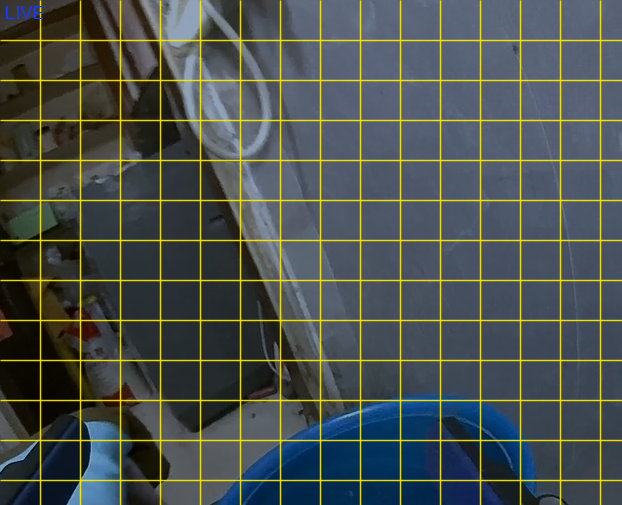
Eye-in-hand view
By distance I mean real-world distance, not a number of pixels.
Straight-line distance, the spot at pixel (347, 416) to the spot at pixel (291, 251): 55.1 centimetres.
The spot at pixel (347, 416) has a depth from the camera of 39.5 centimetres.
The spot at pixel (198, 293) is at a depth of 118.7 centimetres.
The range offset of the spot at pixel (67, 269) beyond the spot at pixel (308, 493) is 114.0 centimetres.
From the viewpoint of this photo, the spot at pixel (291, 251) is 91.2 centimetres away.
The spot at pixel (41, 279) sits 140.9 centimetres from the camera.
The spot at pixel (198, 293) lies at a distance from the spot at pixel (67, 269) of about 77.3 centimetres.
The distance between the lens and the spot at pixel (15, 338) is 124.1 centimetres.
